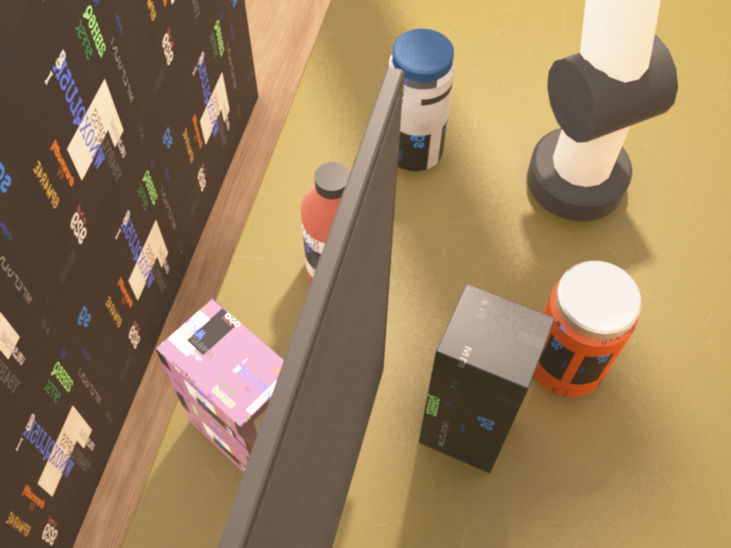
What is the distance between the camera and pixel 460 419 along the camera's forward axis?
2.245 ft

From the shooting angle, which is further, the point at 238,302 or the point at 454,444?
the point at 238,302

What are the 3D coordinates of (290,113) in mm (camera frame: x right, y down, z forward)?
(-83, -177, 957)

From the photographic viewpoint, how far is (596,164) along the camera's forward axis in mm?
837

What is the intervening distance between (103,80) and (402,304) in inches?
26.71

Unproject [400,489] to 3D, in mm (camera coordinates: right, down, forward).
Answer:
(30, 186, 750)

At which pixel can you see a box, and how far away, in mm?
[482,376], 603 mm

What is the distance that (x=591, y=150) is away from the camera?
82.1cm

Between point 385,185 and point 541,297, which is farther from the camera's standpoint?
point 541,297

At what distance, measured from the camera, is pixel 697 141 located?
3.094 ft

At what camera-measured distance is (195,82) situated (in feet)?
5.39

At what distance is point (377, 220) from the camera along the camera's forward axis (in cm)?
42.6

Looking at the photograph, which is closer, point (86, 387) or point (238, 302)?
point (238, 302)

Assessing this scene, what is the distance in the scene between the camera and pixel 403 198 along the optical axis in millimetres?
902

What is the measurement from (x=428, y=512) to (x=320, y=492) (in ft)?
0.97

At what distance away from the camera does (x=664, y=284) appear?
0.85m

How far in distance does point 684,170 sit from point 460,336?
0.45 meters

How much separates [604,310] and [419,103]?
0.886 ft
